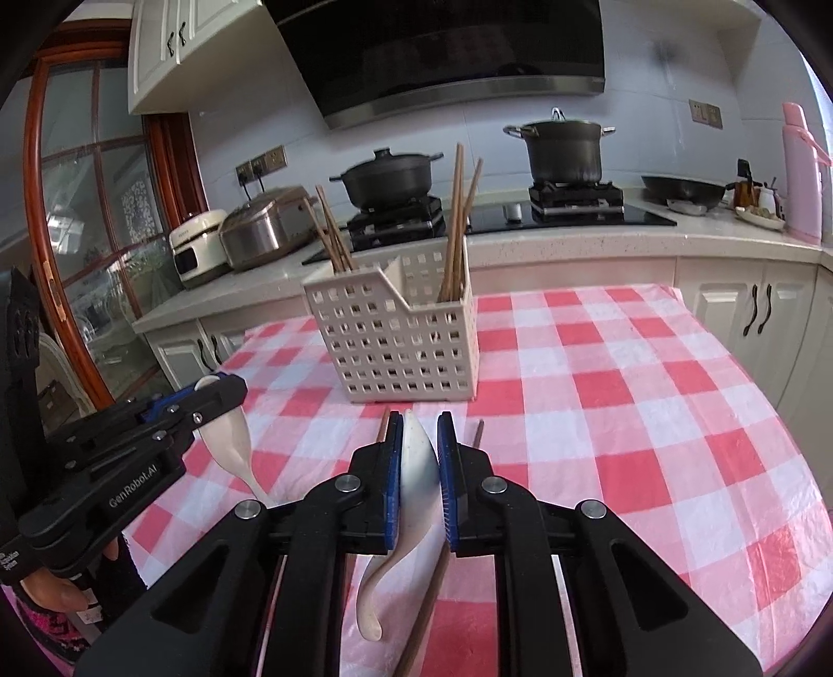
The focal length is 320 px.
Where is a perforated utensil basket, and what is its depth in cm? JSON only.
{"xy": [397, 344], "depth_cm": 29.8}
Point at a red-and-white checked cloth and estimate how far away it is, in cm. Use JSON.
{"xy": [605, 393], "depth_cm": 27.7}
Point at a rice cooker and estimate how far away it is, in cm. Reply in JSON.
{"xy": [201, 259], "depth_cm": 88.2}
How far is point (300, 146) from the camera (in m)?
0.980
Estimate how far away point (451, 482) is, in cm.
7.6
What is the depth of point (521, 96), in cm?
77.6
